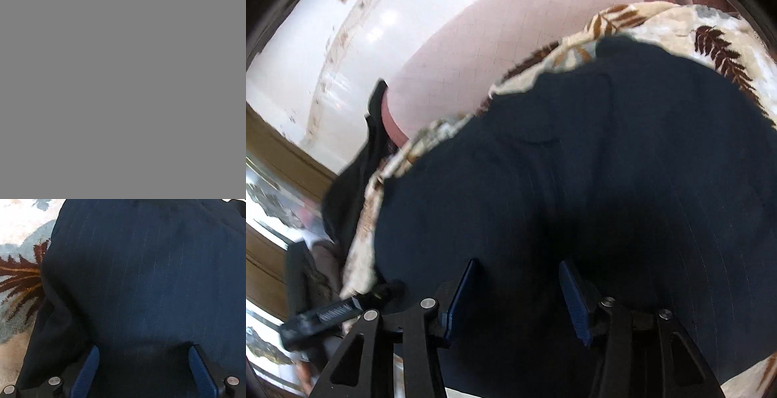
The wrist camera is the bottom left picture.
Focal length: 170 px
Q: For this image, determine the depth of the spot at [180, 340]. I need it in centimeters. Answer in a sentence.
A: The photo places the spot at [180, 340] at a depth of 10.3 centimeters.
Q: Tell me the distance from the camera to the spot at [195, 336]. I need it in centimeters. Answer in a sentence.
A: The photo places the spot at [195, 336] at a depth of 10.5 centimeters.
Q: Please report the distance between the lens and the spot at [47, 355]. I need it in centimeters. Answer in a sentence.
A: The photo places the spot at [47, 355] at a depth of 8.9 centimeters.
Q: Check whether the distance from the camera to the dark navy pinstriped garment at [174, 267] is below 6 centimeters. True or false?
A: False
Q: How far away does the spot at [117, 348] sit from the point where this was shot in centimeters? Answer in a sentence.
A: The z-distance from the camera to the spot at [117, 348] is 10.0 centimeters.
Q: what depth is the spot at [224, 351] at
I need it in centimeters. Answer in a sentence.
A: Looking through the camera, the spot at [224, 351] is about 10.5 centimeters away.
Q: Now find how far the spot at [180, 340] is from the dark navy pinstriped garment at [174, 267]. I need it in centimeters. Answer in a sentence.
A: The real-world distance between the dark navy pinstriped garment at [174, 267] and the spot at [180, 340] is approximately 4.8 centimeters.
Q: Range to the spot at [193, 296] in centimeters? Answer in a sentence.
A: The estimated depth of the spot at [193, 296] from the camera is 10.6 centimeters.
